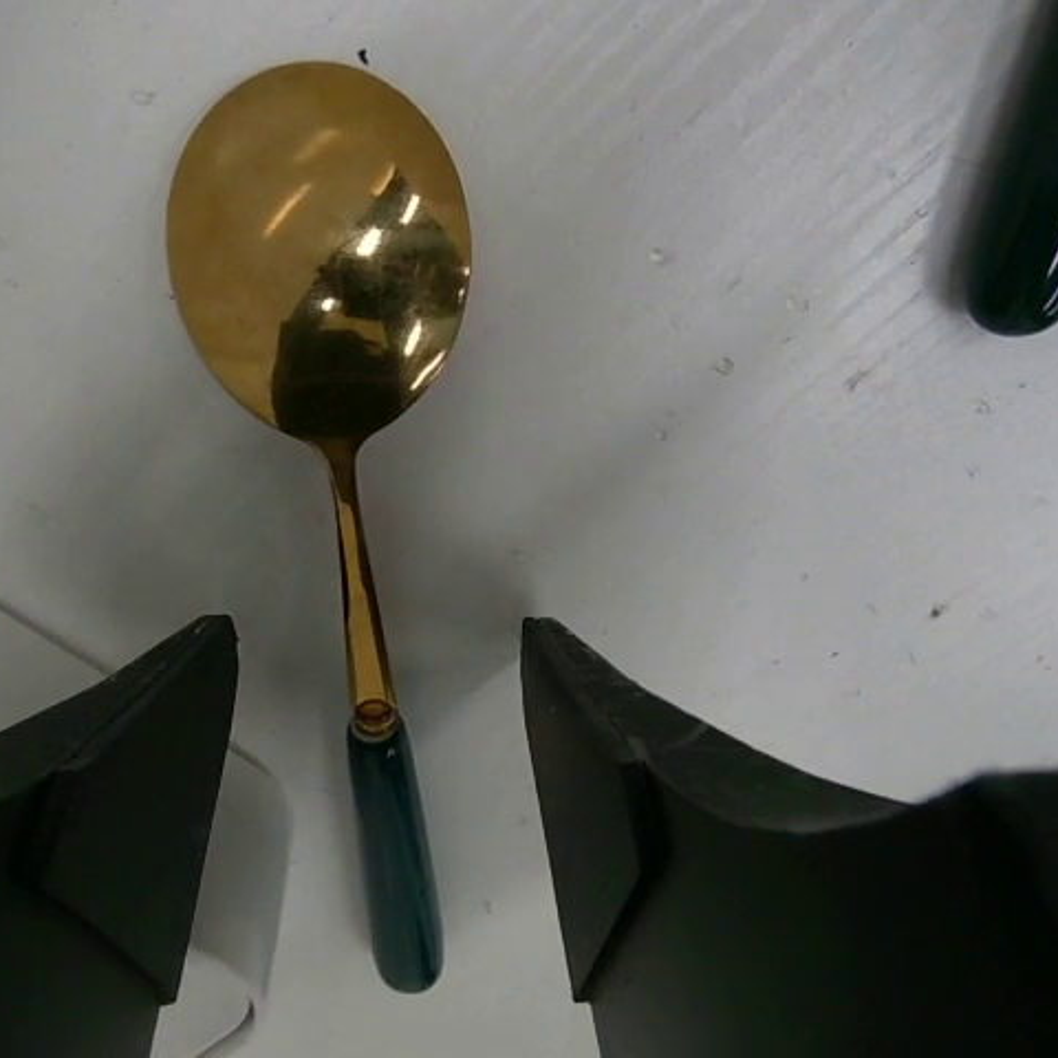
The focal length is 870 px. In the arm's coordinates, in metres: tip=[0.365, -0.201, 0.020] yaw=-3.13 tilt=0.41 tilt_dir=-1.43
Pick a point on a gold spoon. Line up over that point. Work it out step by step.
Gold spoon: at (318, 210)
Spot straight below the gripper: (371, 635)
Gap right in the picture ≈ -0.004 m
Gap up in the picture ≈ 0.070 m
Picture right, in the arm's axes = (cos(yaw), sin(yaw)) = (cos(-3.13), sin(-3.13)) = (-1.000, -0.012)
Picture up, in the arm's axes = (-sin(yaw), cos(yaw)) = (0.012, -1.000)
Move = gap right · picture right + gap up · picture up = -0.004 · (-1.000, -0.012) + 0.070 · (0.012, -1.000) = (0.005, -0.070) m
Target = tip + move = (0.365, -0.201) + (0.005, -0.070) = (0.370, -0.271) m
Distance to move = √(0.005² + (-0.070)²) = 0.070 m
Already lined up (within 0.02 m)? 0.070 ≥ 0.02, so no
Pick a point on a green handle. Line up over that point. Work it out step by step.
Green handle: at (402, 893)
Spot straight below the gripper: (371, 635)
Gap right in the picture ≈ 0.005 m
Gap up in the picture ≈ -0.060 m
Picture right, in the arm's axes = (cos(yaw), sin(yaw)) = (cos(-3.13), sin(-3.13)) = (-1.000, -0.012)
Picture up, in the arm's axes = (-sin(yaw), cos(yaw)) = (0.012, -1.000)
Move = gap right · picture right + gap up · picture up = 0.005 · (-1.000, -0.012) + (-0.060) · (0.012, -1.000) = (-0.006, 0.060) m
Target = tip + move = (0.365, -0.201) + (-0.006, 0.060) = (0.359, -0.141) m
Distance to move = √((-0.006)² + 0.060²) = 0.060 m
Already lined up (within 0.02 m)? 0.060 ≥ 0.02, so no
